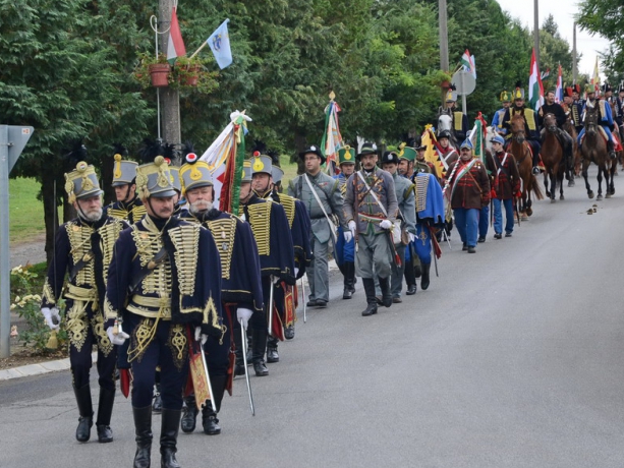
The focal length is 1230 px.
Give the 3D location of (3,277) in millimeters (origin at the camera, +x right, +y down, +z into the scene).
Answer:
(-3419, 479, 13730)

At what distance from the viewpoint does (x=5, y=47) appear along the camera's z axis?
16454mm

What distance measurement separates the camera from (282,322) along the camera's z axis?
12.0 m

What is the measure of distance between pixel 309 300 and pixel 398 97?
2659 cm

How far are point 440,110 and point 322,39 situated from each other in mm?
4611

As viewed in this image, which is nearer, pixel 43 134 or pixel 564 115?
pixel 43 134

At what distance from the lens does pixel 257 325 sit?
11.4 meters

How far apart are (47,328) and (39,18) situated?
16.1ft

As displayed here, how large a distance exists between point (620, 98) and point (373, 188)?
26449 mm

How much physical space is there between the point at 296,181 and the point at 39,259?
1534 cm

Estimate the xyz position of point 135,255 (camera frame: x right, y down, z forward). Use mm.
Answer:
(-1124, 140, 7887)

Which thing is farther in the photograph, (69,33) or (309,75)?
(309,75)

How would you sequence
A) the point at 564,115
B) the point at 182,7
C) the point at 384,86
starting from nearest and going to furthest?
1. the point at 182,7
2. the point at 564,115
3. the point at 384,86

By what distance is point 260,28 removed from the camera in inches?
1220

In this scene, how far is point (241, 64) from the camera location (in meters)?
25.9

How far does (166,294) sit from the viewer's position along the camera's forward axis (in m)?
7.86

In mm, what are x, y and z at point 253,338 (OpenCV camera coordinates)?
(-540, 972, 11489)

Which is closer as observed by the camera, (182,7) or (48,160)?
(48,160)

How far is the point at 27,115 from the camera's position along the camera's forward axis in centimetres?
1697

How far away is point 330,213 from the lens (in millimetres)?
16185

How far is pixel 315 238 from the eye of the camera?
52.7 feet

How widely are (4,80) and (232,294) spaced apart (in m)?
8.39

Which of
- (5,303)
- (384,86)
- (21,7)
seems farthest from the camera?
(384,86)
